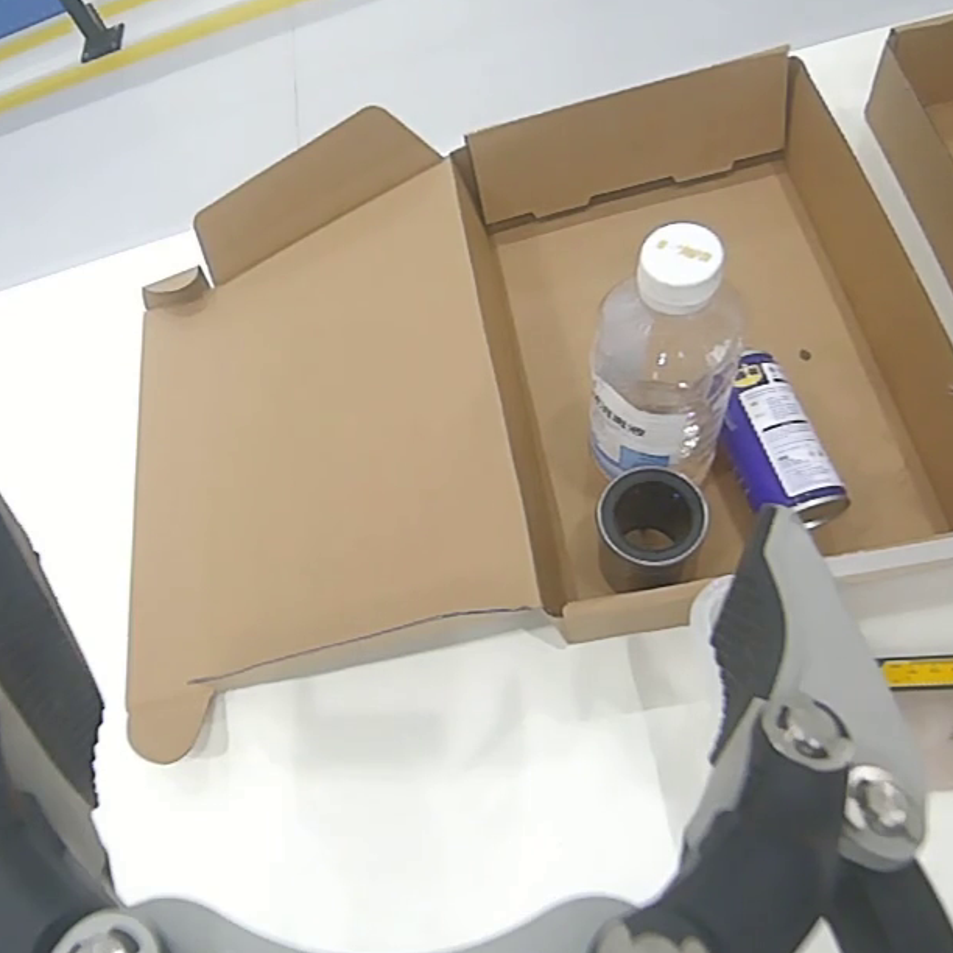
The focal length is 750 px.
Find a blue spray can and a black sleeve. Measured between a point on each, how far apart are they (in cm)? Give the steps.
Blue spray can: pixel (784, 435), depth ≈ 37.5 cm
Black sleeve: pixel (651, 534), depth ≈ 37.6 cm
Gap in the image plane ≈ 8.5 cm
Depth gap = 37.6 − 37.5 = 0.1 cm
Straight-line distance = √(gap in the image plane² + depth gap²) = √(8.5² + 0.1²) = 8.5 cm
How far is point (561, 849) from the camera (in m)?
0.37
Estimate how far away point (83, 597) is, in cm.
50.5
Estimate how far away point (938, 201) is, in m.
0.41
